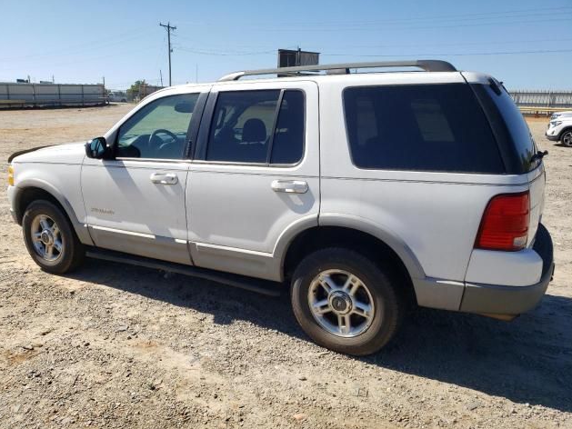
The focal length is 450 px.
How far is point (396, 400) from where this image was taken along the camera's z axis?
288 cm

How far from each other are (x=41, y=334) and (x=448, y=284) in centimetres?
309

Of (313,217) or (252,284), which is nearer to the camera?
(313,217)

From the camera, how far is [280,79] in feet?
11.5

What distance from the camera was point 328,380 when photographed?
10.1ft

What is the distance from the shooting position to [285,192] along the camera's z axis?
3.27 meters

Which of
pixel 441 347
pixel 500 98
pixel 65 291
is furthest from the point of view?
pixel 65 291

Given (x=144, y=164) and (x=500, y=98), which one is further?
(x=144, y=164)

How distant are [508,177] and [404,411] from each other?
1.54 meters

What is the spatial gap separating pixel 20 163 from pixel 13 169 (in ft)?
0.42

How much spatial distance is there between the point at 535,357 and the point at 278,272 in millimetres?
1995

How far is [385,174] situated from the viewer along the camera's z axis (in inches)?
116

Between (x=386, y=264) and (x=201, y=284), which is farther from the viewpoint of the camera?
(x=201, y=284)

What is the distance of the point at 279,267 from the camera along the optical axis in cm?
346

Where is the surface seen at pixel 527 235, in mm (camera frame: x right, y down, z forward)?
(1479, 131, 2771)

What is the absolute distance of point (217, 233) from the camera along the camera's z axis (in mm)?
3650

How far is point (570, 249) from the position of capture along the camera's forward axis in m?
5.63

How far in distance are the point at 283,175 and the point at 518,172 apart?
152 centimetres

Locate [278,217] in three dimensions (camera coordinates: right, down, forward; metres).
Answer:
(-0.05, 0.02, 3.34)

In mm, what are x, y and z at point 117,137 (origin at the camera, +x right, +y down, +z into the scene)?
(-1537, -702, 4155)

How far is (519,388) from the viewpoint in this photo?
2985mm

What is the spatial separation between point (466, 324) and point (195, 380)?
228 cm

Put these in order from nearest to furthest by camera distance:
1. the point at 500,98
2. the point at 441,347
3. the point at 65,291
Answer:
1. the point at 500,98
2. the point at 441,347
3. the point at 65,291
